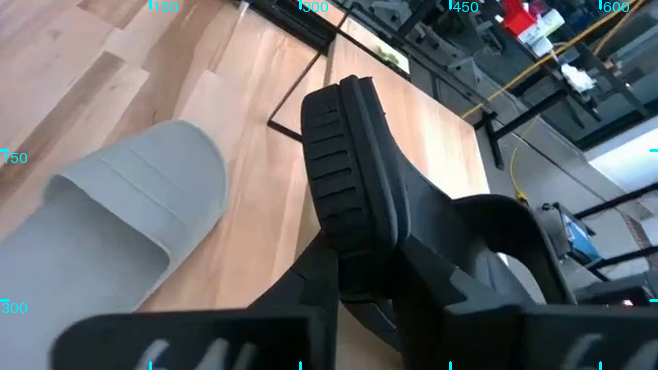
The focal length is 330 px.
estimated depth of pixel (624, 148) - 4.13 m
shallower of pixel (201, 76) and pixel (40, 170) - pixel (40, 170)
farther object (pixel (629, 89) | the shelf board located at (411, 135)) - pixel (629, 89)
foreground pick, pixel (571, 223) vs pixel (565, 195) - pixel (571, 223)
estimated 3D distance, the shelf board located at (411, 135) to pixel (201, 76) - 0.26 m
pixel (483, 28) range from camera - 3.22 m
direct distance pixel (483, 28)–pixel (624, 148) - 2.59 m
